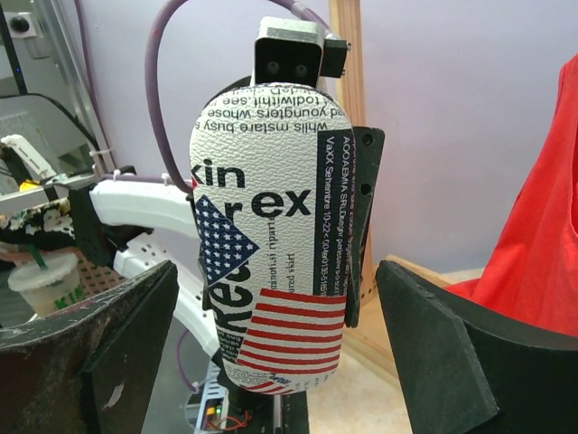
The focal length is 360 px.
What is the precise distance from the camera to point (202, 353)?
0.660m

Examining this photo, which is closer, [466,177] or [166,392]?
[166,392]

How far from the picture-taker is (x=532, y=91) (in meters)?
0.648

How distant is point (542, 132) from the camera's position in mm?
683

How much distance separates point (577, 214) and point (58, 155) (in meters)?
3.451

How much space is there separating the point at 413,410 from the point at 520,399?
0.056m

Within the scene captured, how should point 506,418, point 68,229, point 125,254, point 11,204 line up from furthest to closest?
point 68,229, point 11,204, point 125,254, point 506,418

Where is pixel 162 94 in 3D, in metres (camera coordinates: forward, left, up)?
(0.650, 0.234, 0.231)

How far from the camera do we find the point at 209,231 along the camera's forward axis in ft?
0.438

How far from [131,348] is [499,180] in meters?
0.798

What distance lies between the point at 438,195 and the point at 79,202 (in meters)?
0.653

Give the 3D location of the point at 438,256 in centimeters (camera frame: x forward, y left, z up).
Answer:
(80.8, -34.2, -8.3)

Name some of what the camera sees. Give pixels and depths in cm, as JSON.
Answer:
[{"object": "case", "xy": [271, 226], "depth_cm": 13.0}]

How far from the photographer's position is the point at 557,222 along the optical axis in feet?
1.298

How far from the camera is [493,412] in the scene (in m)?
0.070

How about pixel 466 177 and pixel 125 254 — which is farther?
pixel 466 177

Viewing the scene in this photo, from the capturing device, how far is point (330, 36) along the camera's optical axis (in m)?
0.217

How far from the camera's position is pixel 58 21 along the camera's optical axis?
57.7 centimetres
